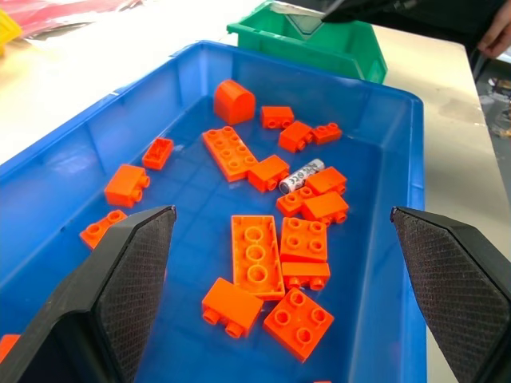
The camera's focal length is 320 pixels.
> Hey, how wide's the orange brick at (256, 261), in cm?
3.0 centimeters
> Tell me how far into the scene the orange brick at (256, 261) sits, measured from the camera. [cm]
19.8 centimeters
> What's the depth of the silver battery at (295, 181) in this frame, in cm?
25.2 centimeters
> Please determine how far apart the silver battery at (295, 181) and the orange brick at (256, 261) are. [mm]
81 millimeters
